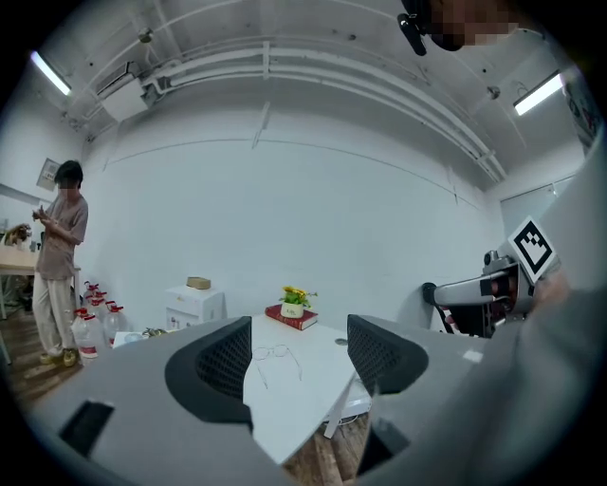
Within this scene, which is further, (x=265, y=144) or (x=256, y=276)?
(x=265, y=144)

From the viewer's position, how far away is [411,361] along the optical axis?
37mm

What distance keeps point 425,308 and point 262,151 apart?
2191 millimetres

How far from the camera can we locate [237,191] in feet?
3.531

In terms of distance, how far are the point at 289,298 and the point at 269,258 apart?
378 mm

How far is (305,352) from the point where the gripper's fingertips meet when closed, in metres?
0.542

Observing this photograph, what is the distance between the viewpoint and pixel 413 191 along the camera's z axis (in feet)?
4.163

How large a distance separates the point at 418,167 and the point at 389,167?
1.668 ft

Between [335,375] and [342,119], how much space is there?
6.920 feet

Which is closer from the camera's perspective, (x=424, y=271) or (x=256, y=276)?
(x=256, y=276)

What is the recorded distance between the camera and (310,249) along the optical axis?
3.554ft

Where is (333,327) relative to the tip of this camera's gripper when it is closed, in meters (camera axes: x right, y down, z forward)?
(0.227, 0.598, 0.924)

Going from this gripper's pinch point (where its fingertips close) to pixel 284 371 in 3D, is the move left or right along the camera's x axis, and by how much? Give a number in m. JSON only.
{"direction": "left", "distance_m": 0.071}

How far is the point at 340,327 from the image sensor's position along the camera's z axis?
1039 mm

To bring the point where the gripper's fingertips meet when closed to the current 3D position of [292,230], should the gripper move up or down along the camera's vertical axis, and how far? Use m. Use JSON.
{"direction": "up", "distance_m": 0.163}

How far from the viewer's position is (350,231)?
44.57 inches

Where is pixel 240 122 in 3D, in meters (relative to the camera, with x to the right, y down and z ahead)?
(-0.656, -1.266, 1.161)

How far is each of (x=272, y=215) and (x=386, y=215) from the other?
3.267ft

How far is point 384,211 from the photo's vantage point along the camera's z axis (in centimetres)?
119.1

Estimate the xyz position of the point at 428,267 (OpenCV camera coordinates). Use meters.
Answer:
(1.260, 0.229, 1.181)

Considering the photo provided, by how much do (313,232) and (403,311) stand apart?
1.113 m

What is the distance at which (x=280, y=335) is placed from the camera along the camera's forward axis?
619 mm

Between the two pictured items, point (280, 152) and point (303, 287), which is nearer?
point (303, 287)

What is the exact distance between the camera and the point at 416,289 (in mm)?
1141

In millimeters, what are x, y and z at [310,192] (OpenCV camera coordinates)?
(57, -430, 1138)
